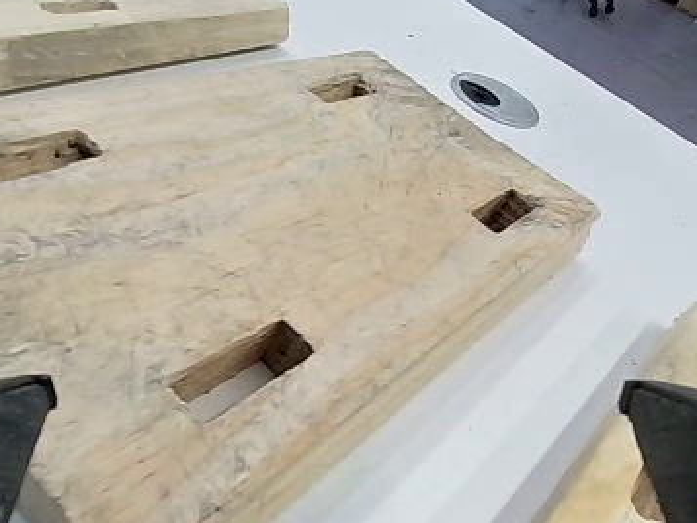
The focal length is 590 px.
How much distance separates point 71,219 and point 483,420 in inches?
5.06

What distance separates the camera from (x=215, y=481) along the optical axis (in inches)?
4.42

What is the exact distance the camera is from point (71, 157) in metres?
0.19

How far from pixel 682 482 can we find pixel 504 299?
0.413ft

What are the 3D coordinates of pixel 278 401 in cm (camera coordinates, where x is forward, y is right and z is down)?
(13.1, -1.6, 3.2)

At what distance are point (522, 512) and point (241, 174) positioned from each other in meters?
0.13

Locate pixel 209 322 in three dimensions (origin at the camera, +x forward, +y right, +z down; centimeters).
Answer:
(14.4, -3.4, 1.5)

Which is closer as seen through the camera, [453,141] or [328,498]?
[328,498]

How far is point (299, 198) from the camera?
194 mm

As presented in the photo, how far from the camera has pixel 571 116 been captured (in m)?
0.40

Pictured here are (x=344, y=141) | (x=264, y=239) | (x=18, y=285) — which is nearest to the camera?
(x=18, y=285)

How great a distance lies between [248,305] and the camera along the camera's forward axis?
0.15 metres

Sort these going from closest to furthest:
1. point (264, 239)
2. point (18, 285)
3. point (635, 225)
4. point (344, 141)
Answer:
point (18, 285)
point (264, 239)
point (344, 141)
point (635, 225)

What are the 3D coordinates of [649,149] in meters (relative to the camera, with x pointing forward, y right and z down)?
(0.401, 0.194, -0.070)

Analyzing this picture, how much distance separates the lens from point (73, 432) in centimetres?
11.1

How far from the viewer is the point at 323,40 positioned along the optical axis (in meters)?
0.36

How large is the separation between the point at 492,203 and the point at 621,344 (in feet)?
0.24

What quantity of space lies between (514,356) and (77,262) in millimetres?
140

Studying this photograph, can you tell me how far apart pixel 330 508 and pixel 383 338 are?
0.152 ft

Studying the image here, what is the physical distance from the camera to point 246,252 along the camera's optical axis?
0.17 meters

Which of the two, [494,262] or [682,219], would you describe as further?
[682,219]

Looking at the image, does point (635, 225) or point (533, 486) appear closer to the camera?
point (533, 486)

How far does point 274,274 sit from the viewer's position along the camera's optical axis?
164 millimetres
